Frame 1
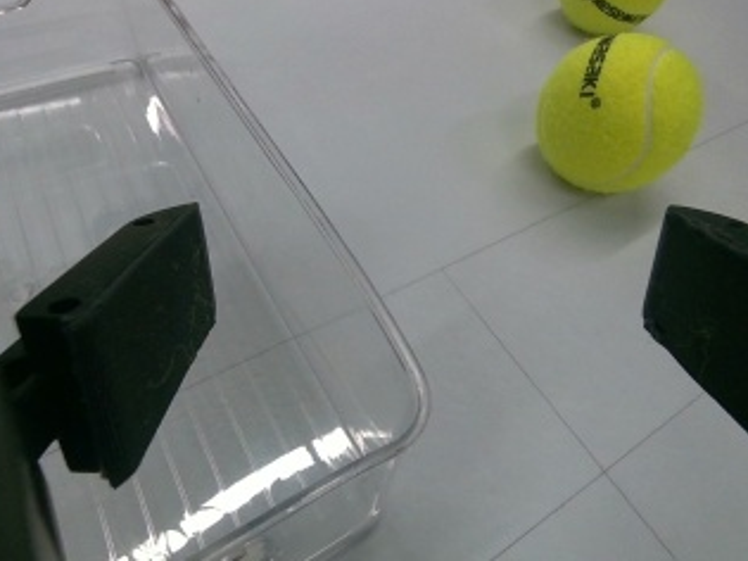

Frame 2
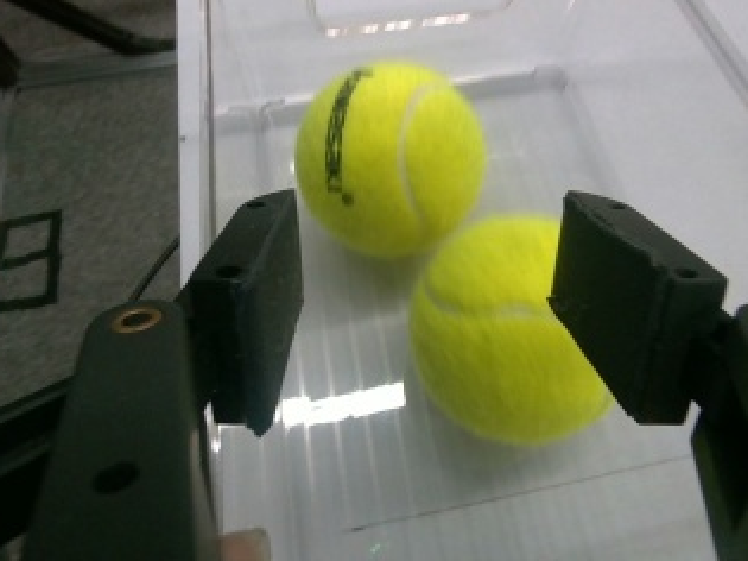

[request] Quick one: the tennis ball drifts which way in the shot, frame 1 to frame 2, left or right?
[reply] left
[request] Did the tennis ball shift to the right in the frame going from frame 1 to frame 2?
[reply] no
